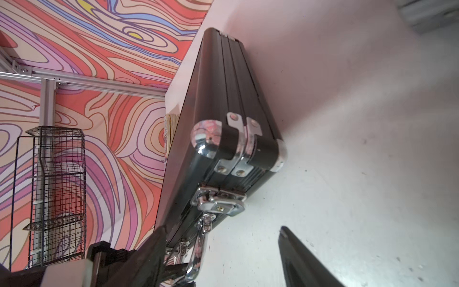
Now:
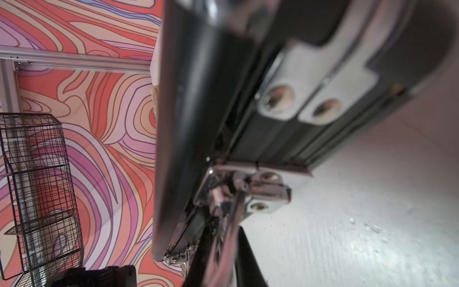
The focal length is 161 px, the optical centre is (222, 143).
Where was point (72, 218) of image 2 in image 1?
[78, 222]
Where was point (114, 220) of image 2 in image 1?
[115, 228]
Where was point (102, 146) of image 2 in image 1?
[115, 159]
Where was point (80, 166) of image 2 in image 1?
[93, 175]
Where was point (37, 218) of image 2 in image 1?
[49, 218]
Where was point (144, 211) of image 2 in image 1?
[143, 222]
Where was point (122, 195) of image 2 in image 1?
[125, 205]
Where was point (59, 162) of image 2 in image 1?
[77, 170]
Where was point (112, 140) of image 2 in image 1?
[124, 154]
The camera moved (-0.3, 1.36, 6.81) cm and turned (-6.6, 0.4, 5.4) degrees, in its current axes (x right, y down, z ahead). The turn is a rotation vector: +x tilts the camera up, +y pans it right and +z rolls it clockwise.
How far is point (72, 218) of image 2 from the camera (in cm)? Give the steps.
Same point in image 1: (78, 222)
Lens distortion: small, but non-square pixels can throw off triangulation
Estimated depth ≈ 47.2 cm
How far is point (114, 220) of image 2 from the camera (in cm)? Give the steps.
Same point in image 1: (115, 228)
Lens distortion: small, but non-square pixels can throw off triangulation
Estimated depth ≈ 54.6 cm
